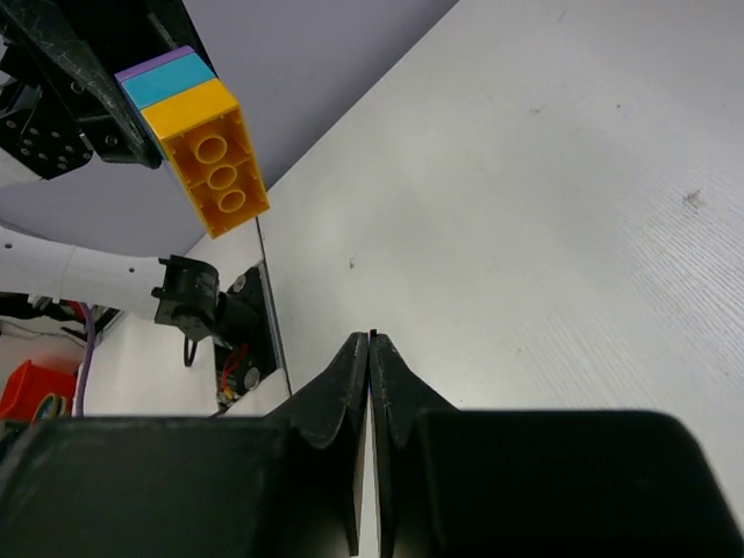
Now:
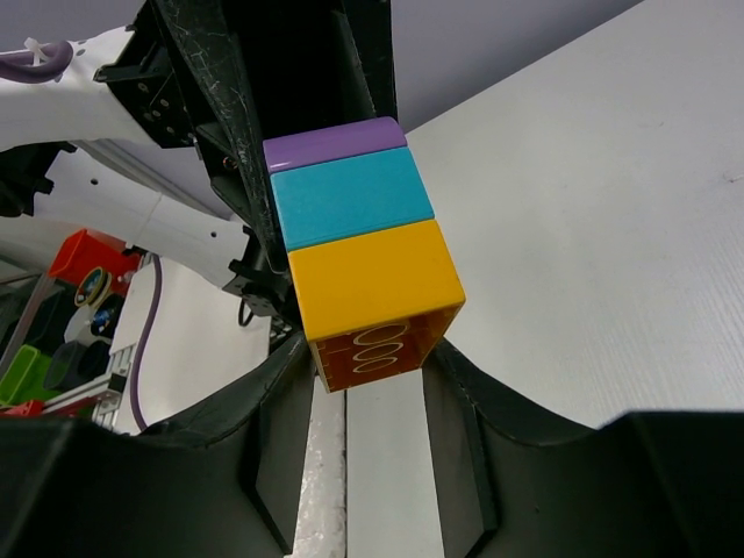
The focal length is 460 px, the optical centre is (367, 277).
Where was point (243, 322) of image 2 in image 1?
[188, 362]
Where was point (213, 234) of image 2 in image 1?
[131, 269]
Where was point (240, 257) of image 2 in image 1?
[160, 284]
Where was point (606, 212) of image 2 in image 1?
[458, 163]
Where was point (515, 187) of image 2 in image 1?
[389, 170]
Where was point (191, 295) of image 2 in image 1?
[137, 361]
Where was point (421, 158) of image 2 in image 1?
[313, 174]
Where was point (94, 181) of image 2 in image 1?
[8, 246]
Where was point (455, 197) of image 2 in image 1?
[345, 194]
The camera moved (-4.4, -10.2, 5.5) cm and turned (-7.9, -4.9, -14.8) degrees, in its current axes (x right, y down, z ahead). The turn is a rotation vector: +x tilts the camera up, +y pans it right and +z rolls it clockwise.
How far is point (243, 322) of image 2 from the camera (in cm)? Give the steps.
Same point in image 1: (188, 362)
Lens distortion: small
With the camera's turn undone = (188, 362) rotated by (7.9, 4.9, 14.8) degrees = (226, 255)
Disparity in y = 255 − 322 = -67 px
Pixels from centre = 255 − 277 = -22 px
Depth = (focal length × move down − pixels from centre × move ahead) / disparity = (460 × (-10.2) − (-22) × 5.5) / (-67) = (-4692 − (-121)) / (-67) = -4571 / (-67) = 68.2 cm
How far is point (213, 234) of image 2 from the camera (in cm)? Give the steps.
Same point in image 1: (131, 269)
Lens distortion: small
With the camera's turn undone = (131, 269) rotated by (7.9, 4.9, 14.8) degrees = (192, 153)
Disparity in y = 153 − 234 = -81 px
Pixels from centre = 153 − 277 = -124 px
Depth = (focal length × move down − pixels from centre × move ahead) / disparity = (460 × (-10.2) − (-124) × 5.5) / (-81) = (-4692 − (-682)) / (-81) = -4010 / (-81) = 49.5 cm
